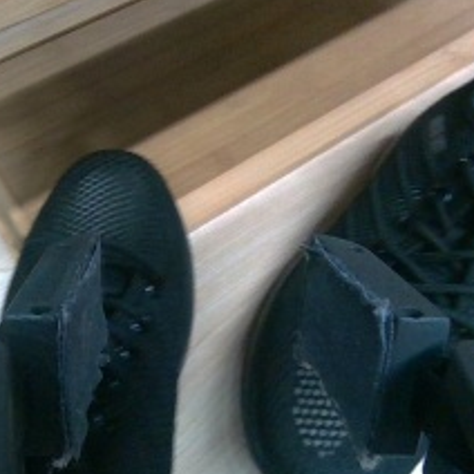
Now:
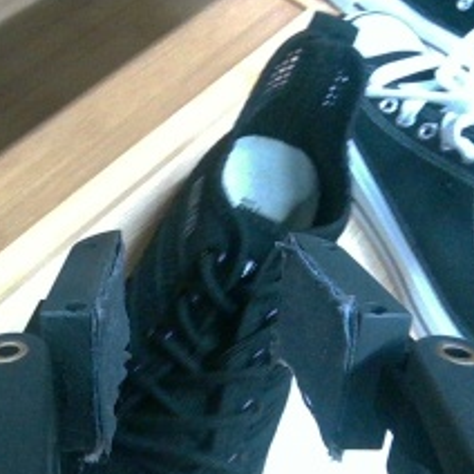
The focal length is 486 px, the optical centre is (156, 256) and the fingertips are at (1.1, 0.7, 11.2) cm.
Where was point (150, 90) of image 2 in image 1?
[361, 60]
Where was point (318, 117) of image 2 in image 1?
out of view
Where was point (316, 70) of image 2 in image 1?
out of view
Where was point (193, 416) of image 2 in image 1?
[438, 284]
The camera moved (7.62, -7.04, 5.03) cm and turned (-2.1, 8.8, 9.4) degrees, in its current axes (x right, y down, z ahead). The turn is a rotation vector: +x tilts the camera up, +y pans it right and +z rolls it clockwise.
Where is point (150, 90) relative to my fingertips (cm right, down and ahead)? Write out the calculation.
In image 1: (361, 60)
Lens distortion: small
Without the rotation = (361, 60) rotated by (2.1, -8.8, -9.4) degrees = (246, 24)
Disparity in x = 246 - 150 = 96 px
Pixels from centre = 246 - 156 = 90 px
Depth = (focal length * move right - pixels from centre * move ahead) / disparity = (486 * 7.62 - 90 * 5.03) / 96 = (3703.32 - 452.7) / 96 = 3250.62 / 96 = 33.9 cm
Right of the camera = (x - centre x) * depth / focal length = (150 - 156) * 33.9 / 486 = -0.4 cm
Down from the camera = (y - centre y) * depth / focal length = (90 - 256) * 33.9 / 486 = -11.6 cm
From the fingertips = (right, down, depth) - fingertips = (-0.4, -11.6, 33.9) - (1.1, 0.7, 11.2) = (-1.5, -12.3, 22.7) cm
Between the fingers? no
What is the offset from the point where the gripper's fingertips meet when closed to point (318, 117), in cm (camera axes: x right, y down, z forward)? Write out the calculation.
In image 1: out of view, so can't triangulate
Depth ≈ 20.9 cm
Right of the camera = (x - centre x) * depth / focal length = (318 - 156) * 20.9 / 486 = 7.0 cm
Down from the camera = (y - centre y) * depth / focal length = (117 - 256) * 20.9 / 486 = -6.0 cm
From the fingertips = (right, down, depth) - fingertips = (7.0, -6.0, 20.9) - (1.1, 0.7, 11.2) = (5.9, -6.7, 9.7) cm
Between the fingers? no
